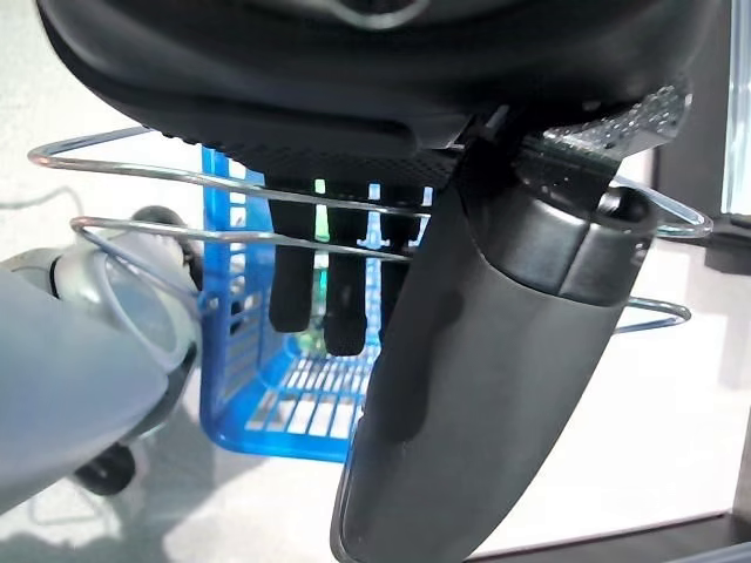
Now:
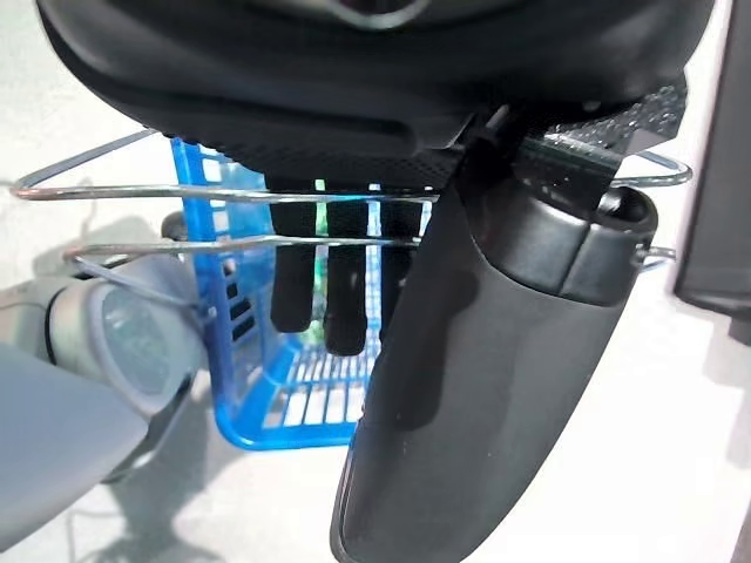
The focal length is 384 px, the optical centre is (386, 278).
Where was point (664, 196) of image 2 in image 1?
hidden
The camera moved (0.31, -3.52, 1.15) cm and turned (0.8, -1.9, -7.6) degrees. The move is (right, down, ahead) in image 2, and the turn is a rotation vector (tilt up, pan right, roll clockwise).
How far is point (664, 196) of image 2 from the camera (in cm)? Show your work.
In image 1: hidden, so can't triangulate
Depth by eye ≈ 64.7 cm
